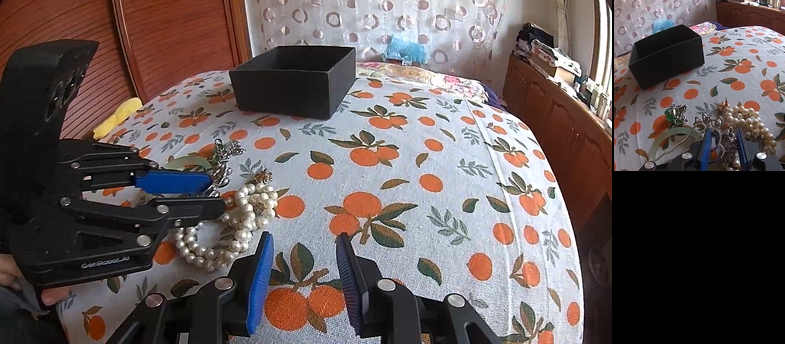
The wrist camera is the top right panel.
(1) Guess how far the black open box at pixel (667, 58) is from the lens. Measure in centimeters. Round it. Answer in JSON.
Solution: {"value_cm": 20}
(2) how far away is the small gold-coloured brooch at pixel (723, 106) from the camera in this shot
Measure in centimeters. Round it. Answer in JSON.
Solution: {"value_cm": 15}
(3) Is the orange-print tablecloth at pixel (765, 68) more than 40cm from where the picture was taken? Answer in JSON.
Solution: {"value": false}
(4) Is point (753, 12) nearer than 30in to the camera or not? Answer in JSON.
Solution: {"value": false}
